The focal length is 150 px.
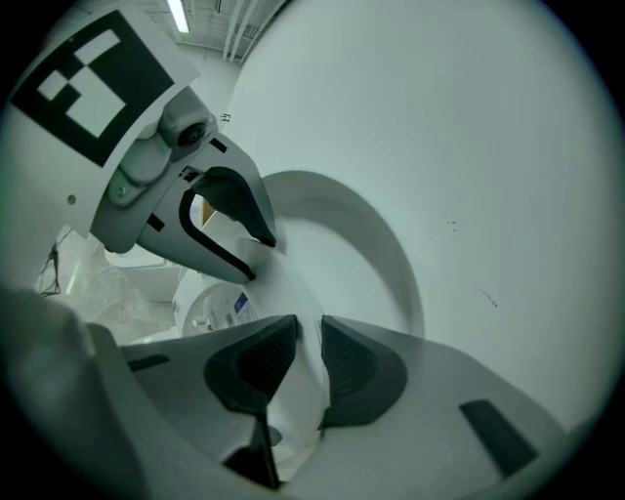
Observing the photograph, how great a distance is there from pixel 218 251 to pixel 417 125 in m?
0.213

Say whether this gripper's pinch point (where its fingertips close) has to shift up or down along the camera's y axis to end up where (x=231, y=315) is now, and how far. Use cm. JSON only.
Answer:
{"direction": "down", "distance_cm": 8.9}

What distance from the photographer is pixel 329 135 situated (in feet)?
0.614

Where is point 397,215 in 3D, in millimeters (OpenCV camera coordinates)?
(81, -26, 123)

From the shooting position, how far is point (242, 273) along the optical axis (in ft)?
0.384

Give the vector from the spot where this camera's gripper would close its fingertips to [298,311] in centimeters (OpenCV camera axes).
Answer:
(-0.3, 0.2, 0.8)

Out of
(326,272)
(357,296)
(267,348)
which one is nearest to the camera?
(267,348)

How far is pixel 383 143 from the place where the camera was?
13.2 cm

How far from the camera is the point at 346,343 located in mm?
70

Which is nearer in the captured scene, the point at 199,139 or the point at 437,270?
the point at 199,139

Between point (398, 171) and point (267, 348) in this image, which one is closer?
point (267, 348)

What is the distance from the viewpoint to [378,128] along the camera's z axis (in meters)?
0.135

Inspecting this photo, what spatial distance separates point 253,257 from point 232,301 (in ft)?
0.523

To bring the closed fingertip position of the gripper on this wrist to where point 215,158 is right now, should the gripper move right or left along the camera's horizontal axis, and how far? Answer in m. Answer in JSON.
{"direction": "left", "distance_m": 0.061}

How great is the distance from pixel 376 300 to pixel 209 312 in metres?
0.417

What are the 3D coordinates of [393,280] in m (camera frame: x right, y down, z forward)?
(0.061, 0.027, 0.098)

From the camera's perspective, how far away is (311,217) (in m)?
0.153

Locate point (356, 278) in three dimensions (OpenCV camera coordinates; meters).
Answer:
(0.039, 0.029, 0.117)

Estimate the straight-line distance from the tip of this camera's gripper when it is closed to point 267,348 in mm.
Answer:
43

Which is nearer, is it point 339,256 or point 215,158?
point 215,158

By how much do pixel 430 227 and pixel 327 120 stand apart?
0.214 m

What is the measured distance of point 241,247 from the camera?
15.8 centimetres

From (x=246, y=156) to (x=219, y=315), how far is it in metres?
0.343

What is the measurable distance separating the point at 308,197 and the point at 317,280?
0.085 metres

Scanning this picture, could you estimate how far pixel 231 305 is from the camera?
0.250 m

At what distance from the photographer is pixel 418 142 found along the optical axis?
10.6cm

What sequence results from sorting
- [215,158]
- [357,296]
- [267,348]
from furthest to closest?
[357,296] > [215,158] > [267,348]
